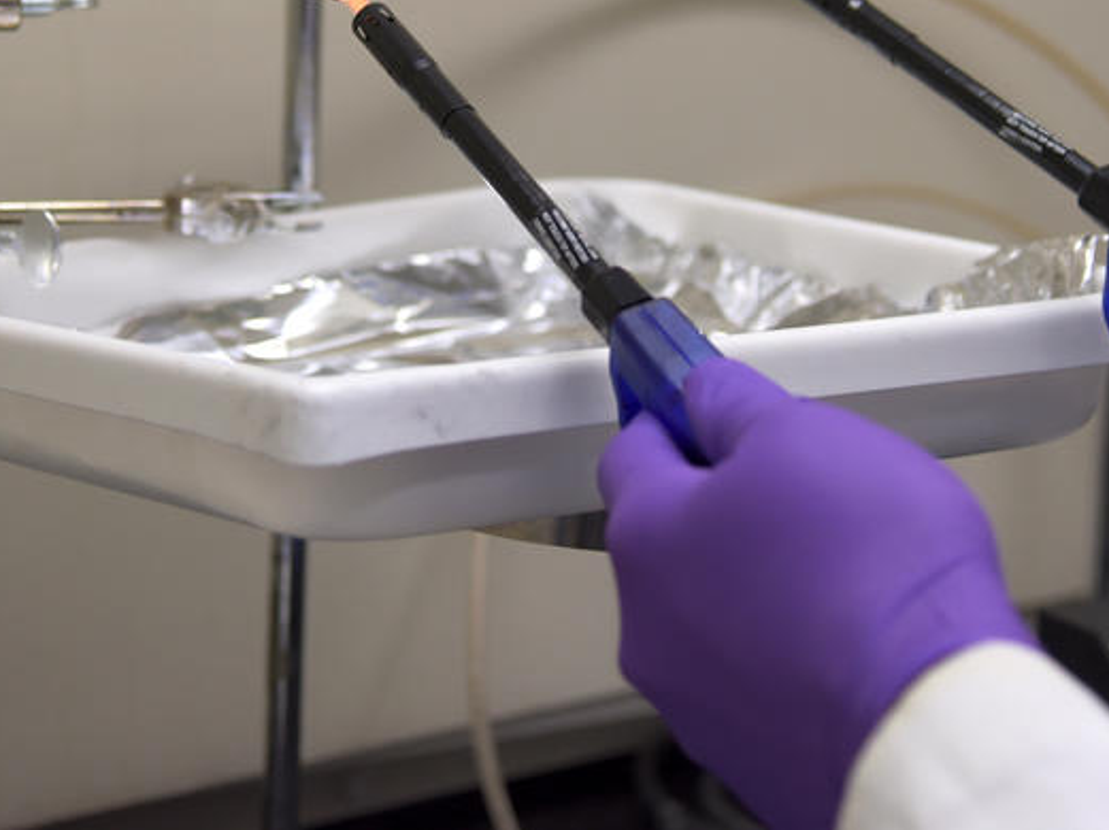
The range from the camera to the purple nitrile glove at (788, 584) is 87.8 cm.
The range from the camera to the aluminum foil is 123.0 cm.
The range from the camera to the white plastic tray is 95.0 cm.
